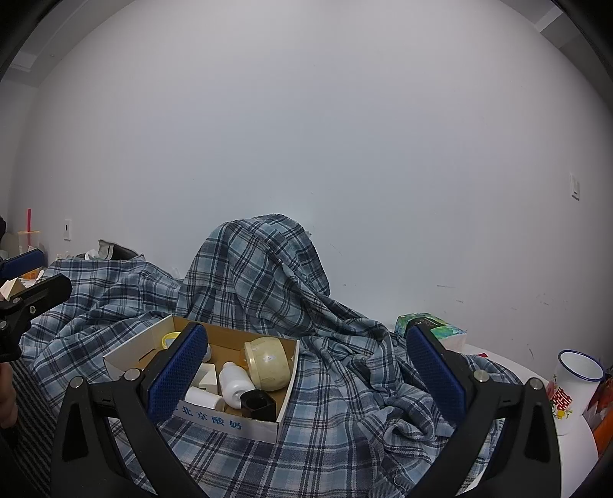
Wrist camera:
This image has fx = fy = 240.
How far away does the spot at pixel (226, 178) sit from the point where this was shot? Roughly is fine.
53 centimeters
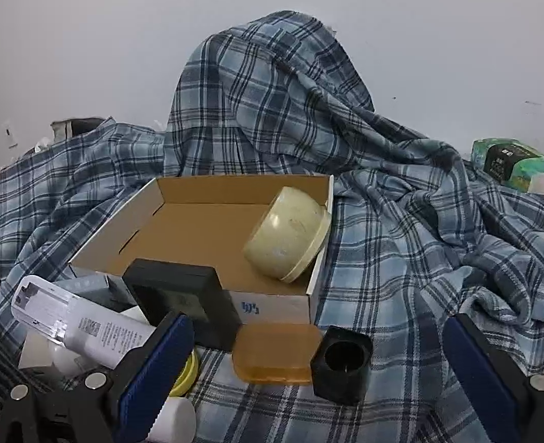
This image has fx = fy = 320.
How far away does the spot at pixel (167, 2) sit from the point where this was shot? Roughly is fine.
45 centimeters
